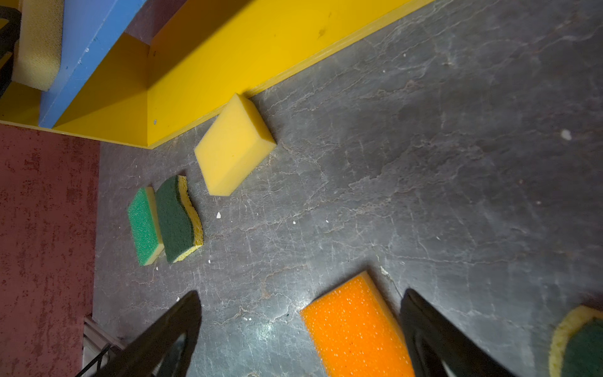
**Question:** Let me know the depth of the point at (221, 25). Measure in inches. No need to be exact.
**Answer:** Close to 11 inches.

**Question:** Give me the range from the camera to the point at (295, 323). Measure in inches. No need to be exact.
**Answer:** Looks like 9 inches.

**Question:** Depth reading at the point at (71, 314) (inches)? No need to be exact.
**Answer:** I'd estimate 22 inches.

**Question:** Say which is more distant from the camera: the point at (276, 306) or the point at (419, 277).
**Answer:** The point at (276, 306).

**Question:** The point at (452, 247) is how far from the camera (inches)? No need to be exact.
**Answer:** Somewhere near 6 inches.

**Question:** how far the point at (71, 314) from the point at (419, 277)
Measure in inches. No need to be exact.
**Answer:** Estimated: 33 inches.

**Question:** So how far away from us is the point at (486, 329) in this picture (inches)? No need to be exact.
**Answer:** Looks like 6 inches.

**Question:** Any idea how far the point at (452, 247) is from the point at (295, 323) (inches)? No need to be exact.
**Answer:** Somewhere around 6 inches.

